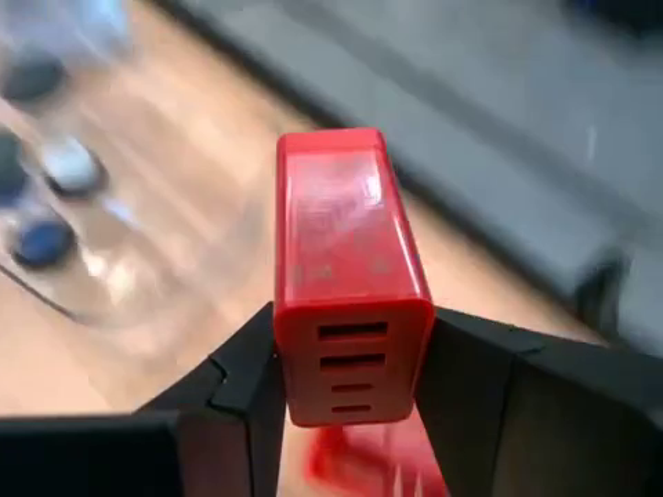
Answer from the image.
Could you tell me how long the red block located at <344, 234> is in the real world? 2.7 in
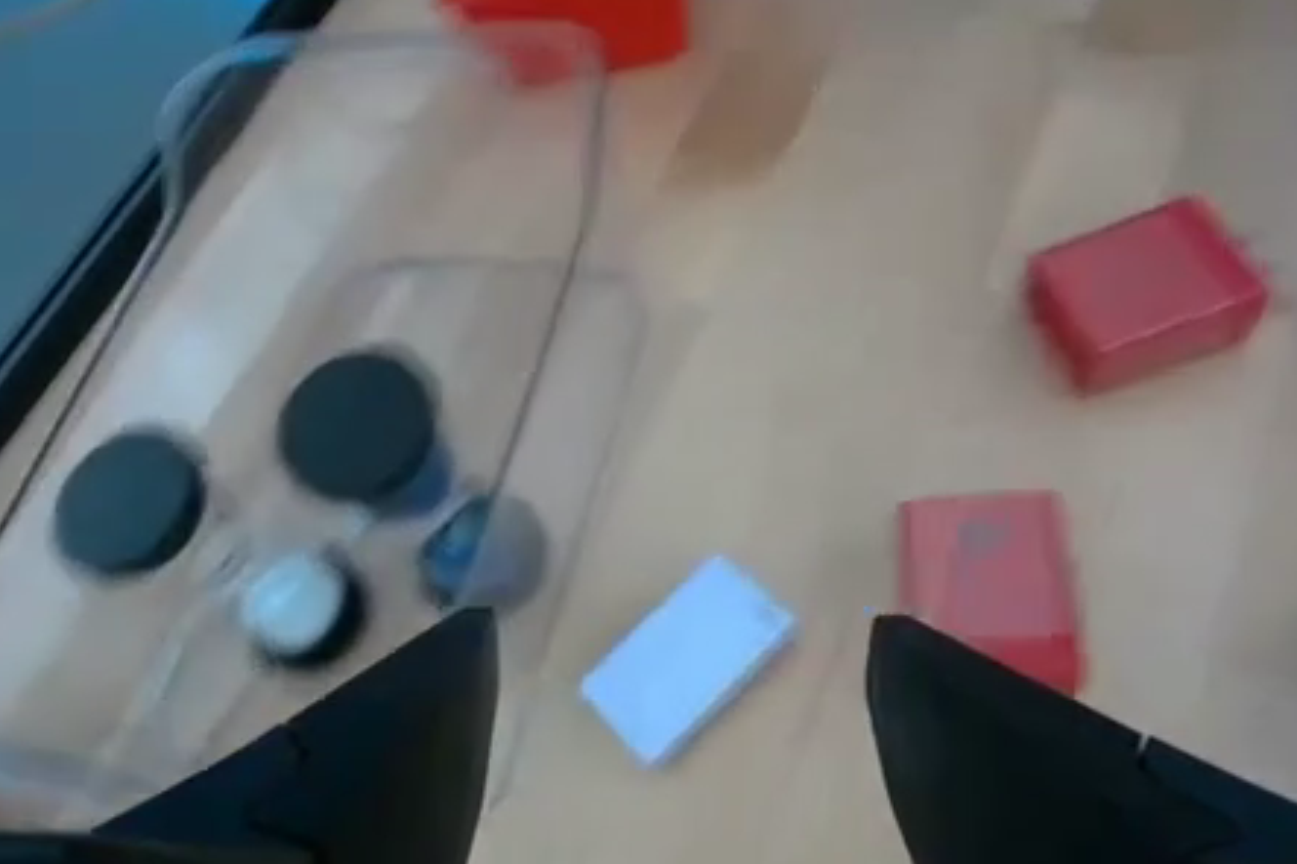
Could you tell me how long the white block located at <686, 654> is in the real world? 2.5 in
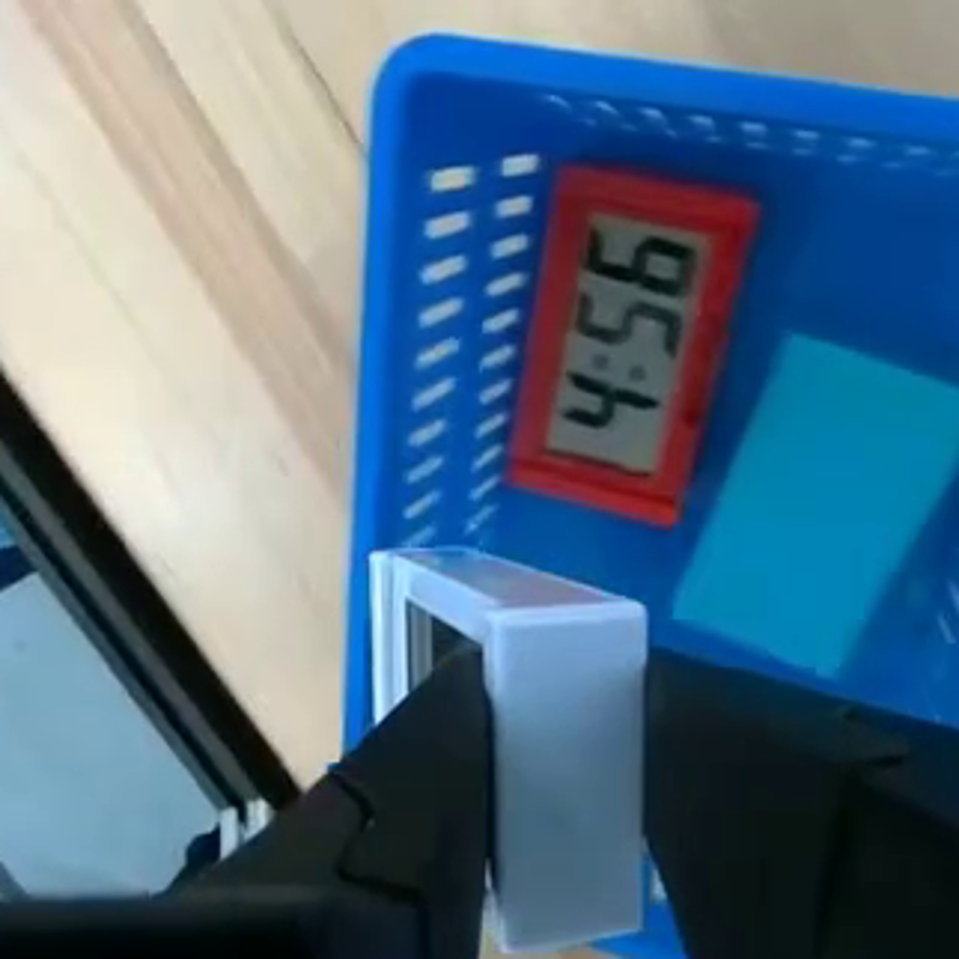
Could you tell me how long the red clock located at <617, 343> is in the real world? 2.5 in
